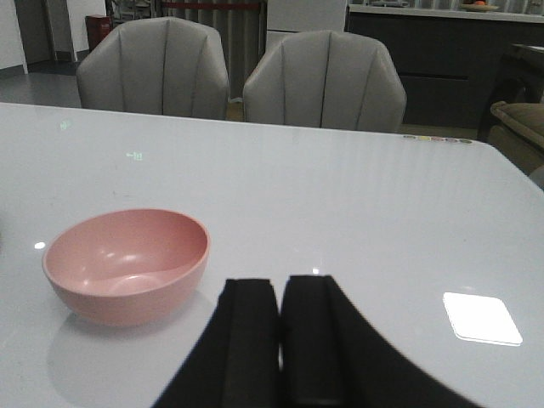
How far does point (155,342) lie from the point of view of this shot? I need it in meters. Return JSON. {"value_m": 0.339}
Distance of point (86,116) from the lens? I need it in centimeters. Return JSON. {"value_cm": 89.7}
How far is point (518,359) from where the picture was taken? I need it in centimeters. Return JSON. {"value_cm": 34.3}
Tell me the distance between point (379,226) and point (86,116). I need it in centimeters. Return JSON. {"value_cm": 67.6}
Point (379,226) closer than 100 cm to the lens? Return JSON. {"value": true}
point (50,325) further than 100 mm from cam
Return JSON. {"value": true}
